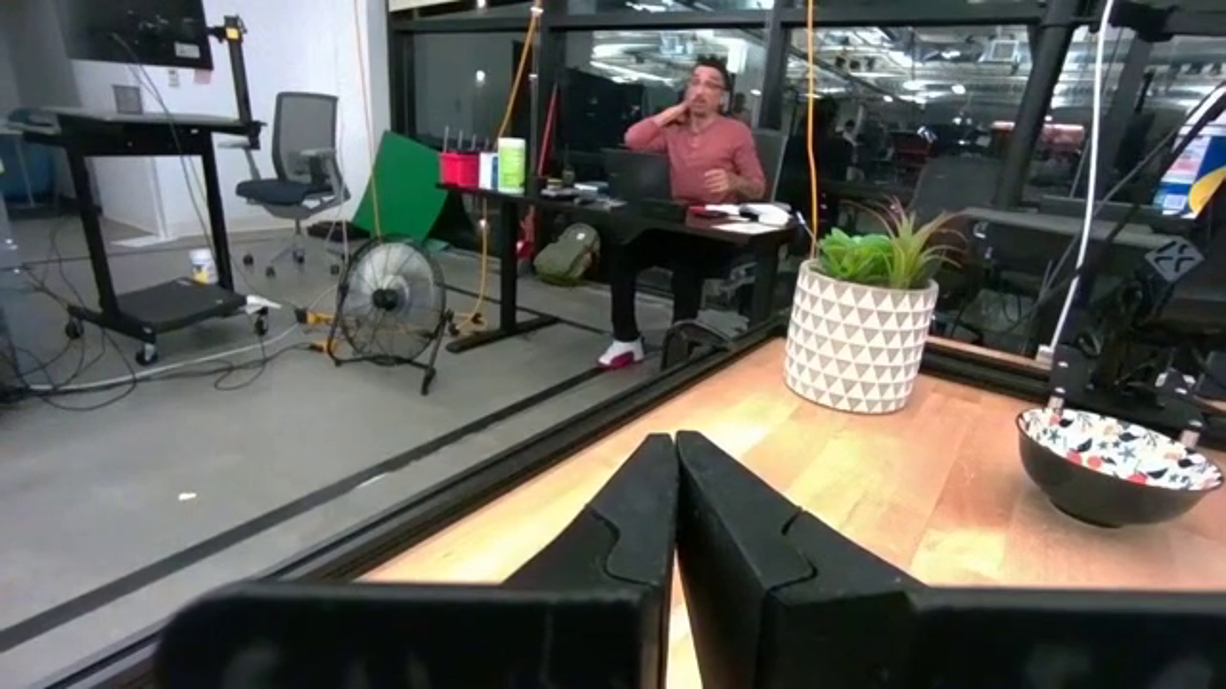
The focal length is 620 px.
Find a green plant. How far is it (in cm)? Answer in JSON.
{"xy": [891, 259], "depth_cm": 58.4}
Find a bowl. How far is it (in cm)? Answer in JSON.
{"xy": [1092, 446], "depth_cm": 49.3}
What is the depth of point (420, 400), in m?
2.369
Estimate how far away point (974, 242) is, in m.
1.199
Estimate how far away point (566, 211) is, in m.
2.263
